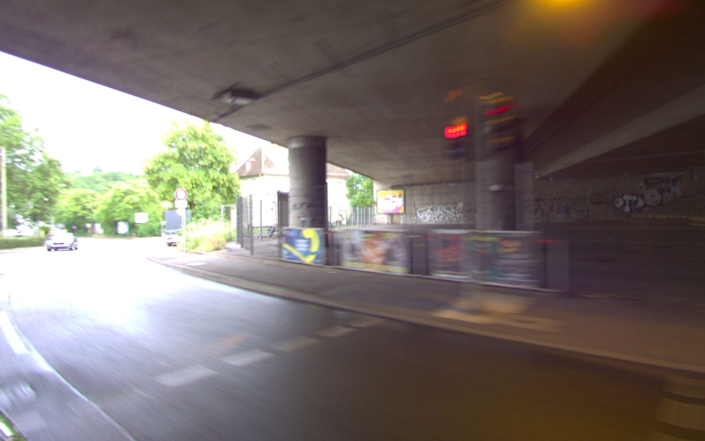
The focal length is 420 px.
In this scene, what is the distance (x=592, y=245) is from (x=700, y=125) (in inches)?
216

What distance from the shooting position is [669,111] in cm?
1614

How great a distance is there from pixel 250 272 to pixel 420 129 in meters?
8.57

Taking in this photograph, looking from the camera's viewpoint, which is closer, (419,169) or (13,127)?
(419,169)

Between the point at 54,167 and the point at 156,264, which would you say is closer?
the point at 156,264

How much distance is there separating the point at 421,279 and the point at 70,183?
185ft

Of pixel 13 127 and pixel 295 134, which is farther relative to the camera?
pixel 13 127

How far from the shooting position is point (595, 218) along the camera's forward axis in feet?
130

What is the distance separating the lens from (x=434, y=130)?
16.2 m

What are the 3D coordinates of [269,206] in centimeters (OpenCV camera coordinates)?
(-530, -89, 2679)

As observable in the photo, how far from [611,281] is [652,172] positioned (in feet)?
120

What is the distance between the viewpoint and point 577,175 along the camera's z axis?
126 ft

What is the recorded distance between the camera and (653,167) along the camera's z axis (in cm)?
3276

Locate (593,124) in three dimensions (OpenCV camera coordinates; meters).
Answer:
(11.51, -4.48, 20.72)

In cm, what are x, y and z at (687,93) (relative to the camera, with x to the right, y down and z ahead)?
(1120, -414, 1461)

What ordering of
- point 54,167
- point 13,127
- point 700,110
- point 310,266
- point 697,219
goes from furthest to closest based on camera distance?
point 54,167 > point 13,127 > point 697,219 > point 700,110 > point 310,266

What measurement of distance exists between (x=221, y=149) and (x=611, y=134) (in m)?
37.0

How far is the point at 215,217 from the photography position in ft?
113

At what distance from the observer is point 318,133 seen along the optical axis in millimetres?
15959

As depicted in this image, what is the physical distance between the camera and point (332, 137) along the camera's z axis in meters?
16.9

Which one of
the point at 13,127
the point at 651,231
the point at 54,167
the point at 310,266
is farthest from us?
the point at 54,167

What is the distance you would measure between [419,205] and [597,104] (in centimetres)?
3175

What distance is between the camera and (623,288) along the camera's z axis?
7428mm
